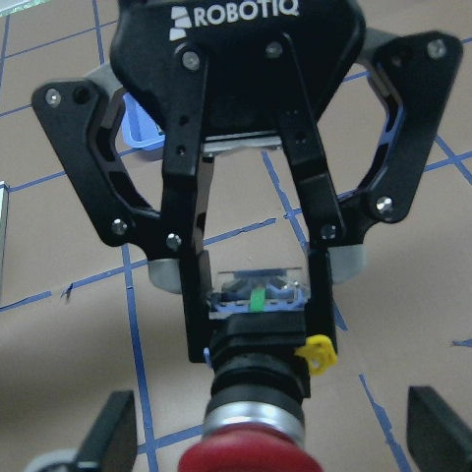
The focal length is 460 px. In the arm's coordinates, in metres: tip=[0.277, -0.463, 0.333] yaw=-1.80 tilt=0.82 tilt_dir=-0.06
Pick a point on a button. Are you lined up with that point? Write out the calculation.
Button: pixel (258, 393)
Spot straight below the gripper: (268, 400)
Offset right in the picture ≈ -0.001 m
Offset up in the picture ≈ -0.006 m
Picture right, in the arm's axes = (cos(yaw), sin(yaw)) = (cos(-1.80), sin(-1.80)) = (-0.227, -0.974)
Picture up, in the arm's axes = (-sin(yaw), cos(yaw)) = (0.974, -0.227)
Move = offset right · picture right + offset up · picture up = -0.001 · (-0.227, -0.974) + (-0.006) · (0.974, -0.227) = (-0.006, 0.002) m
New position = tip + move = (0.277, -0.463) + (-0.006, 0.002) = (0.271, -0.461) m
Distance to move = √((-0.006)² + 0.002²) = 0.006 m
Lined up (within 0.02 m)? 0.006 < 0.02, so yes
